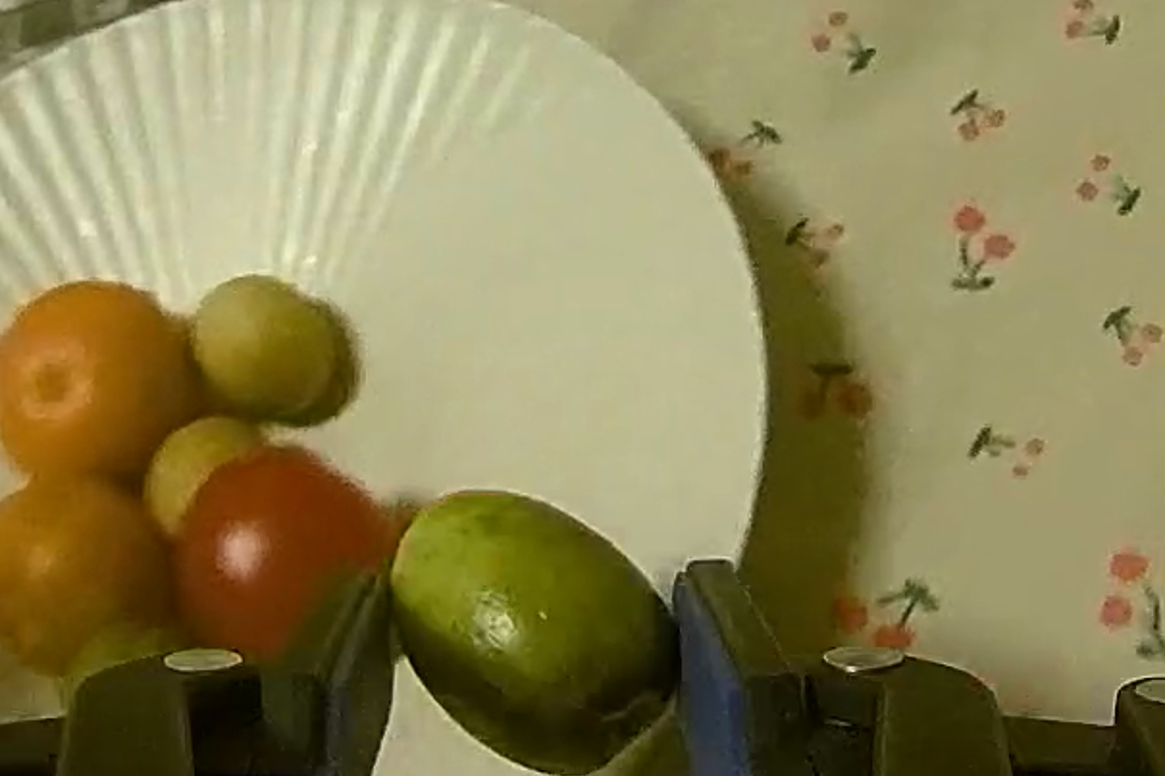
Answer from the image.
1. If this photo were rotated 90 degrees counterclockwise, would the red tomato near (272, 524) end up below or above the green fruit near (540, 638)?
below
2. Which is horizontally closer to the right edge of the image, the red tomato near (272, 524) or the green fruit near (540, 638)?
the green fruit
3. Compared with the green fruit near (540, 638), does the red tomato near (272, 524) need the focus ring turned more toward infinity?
yes
